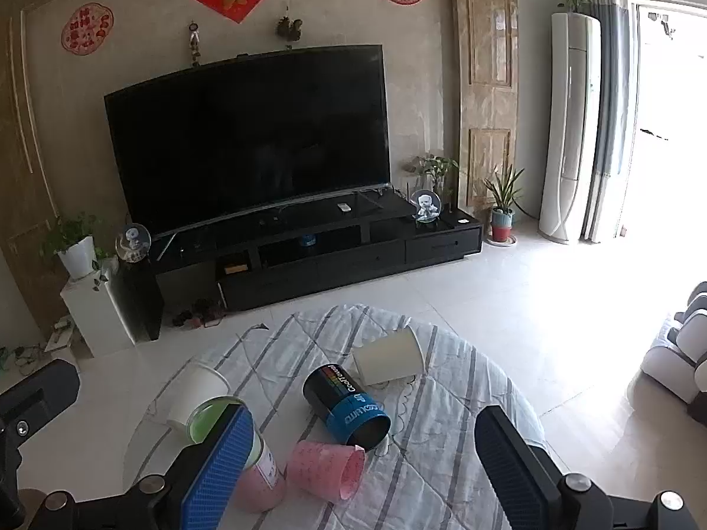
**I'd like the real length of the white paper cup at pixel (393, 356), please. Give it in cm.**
Around 8.8 centimeters long.

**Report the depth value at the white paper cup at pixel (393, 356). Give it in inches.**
I'd say 19.1 inches.

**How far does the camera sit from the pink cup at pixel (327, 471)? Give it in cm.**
Depth: 35.2 centimeters.

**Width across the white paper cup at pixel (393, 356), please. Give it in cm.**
Approximately 5.9 centimeters.

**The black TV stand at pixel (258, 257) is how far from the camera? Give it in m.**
I'd say 1.776 meters.

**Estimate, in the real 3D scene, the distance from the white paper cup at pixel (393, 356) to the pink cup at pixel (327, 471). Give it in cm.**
Just about 18.7 centimeters.

